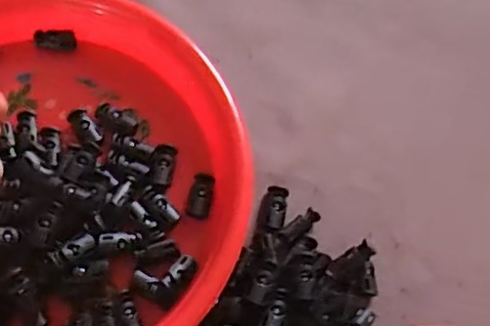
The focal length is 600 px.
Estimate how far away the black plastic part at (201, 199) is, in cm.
36.7
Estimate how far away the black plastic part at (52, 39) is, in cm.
40.4
